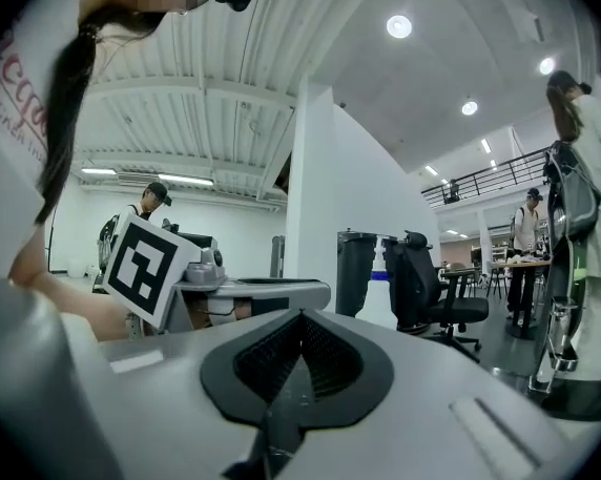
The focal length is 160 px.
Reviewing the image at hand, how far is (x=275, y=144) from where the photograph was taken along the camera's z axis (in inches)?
76.82

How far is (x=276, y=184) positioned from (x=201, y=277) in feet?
10.793

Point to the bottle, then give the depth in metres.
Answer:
(376, 292), 0.261 metres

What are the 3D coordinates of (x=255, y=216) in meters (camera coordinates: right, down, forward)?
(-1.178, -0.607, 4.082)

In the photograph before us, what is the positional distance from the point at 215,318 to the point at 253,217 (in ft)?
13.638

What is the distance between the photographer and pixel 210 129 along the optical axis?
69.95 inches

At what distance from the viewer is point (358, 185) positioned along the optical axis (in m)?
1.815

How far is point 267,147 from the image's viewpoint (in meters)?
2.218

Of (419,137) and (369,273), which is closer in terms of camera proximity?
(369,273)

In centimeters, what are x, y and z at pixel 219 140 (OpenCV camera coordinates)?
(-123.4, -149.2, 201.0)

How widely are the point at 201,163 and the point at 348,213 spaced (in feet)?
8.691

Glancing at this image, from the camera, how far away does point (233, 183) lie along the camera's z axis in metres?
3.410

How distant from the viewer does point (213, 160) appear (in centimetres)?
249.0

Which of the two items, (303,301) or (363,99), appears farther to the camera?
(363,99)

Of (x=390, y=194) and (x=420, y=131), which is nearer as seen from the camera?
(x=390, y=194)

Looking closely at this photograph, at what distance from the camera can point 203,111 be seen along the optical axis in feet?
4.750

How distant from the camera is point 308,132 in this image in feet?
2.763

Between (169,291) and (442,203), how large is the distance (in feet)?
20.923
